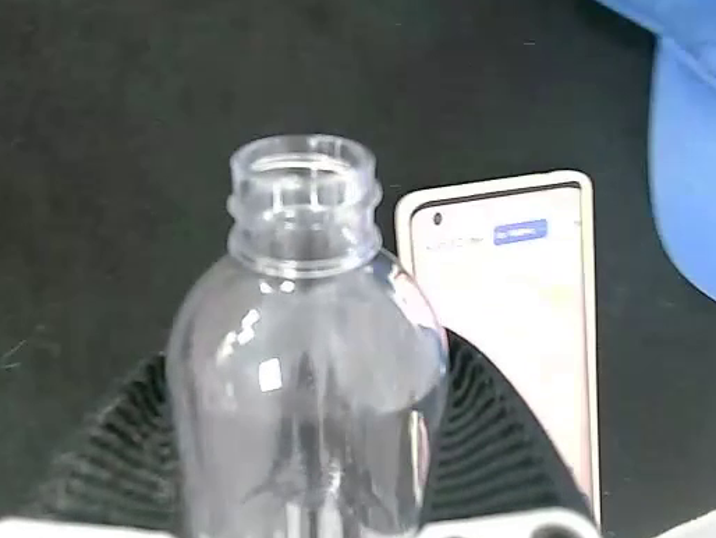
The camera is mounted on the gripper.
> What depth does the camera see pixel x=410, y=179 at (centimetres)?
Roughly 22.6 centimetres
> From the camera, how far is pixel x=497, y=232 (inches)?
Roughly 9.3 inches
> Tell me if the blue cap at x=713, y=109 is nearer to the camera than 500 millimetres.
Yes
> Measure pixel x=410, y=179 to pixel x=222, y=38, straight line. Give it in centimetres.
Roughly 7.9 centimetres
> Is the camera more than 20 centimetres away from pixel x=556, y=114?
Yes
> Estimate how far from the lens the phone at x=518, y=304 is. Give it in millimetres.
Roughly 243 millimetres
